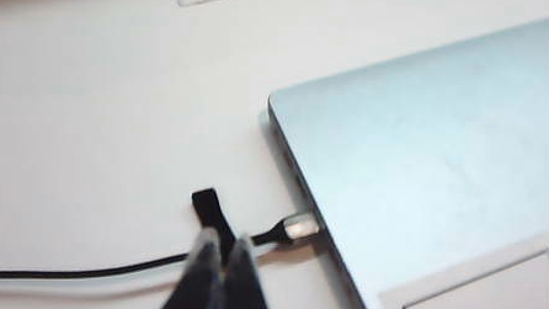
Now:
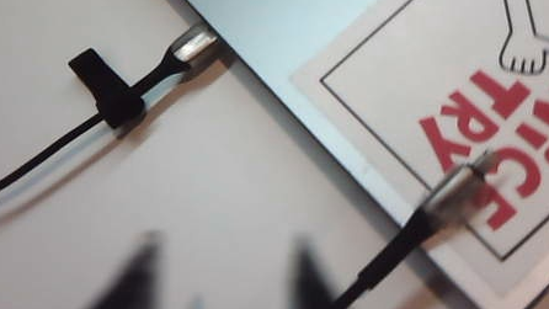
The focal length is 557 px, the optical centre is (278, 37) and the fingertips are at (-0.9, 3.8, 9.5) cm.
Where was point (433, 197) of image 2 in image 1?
out of view
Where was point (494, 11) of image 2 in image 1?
out of view
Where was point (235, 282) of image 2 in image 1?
out of view
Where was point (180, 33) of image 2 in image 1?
[291, 211]
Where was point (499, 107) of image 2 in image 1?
out of view
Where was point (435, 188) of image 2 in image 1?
out of view
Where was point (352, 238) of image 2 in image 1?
out of view
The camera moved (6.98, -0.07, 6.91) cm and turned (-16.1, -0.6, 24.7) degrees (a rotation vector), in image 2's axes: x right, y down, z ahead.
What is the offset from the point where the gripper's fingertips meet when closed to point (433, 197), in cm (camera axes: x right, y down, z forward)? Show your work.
Match in image 1: out of view, so can't triangulate
Estimated depth: about 15.1 cm
Right of the camera = (x - centre x) * depth / focal length = (433 - 278) * 15.1 / 557 = 4.2 cm
Down from the camera = (y - centre y) * depth / focal length = (197 - 37) * 15.1 / 557 = 4.3 cm
From the fingertips = (right, down, depth) - fingertips = (4.2, 4.3, 15.1) - (-0.9, 3.8, 9.5) = (5.1, 0.5, 5.6) cm
Between the fingers? no
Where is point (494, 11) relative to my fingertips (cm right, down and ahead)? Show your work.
Match in image 1: out of view, so can't triangulate
Estimated depth: about 18.3 cm
Right of the camera = (x - centre x) * depth / focal length = (494 - 278) * 18.3 / 557 = 7.1 cm
Down from the camera = (y - centre y) * depth / focal length = (11 - 37) * 18.3 / 557 = -0.9 cm
From the fingertips = (right, down, depth) - fingertips = (7.1, -0.9, 18.3) - (-0.9, 3.8, 9.5) = (8.0, -4.7, 8.8) cm
Between the fingers? no
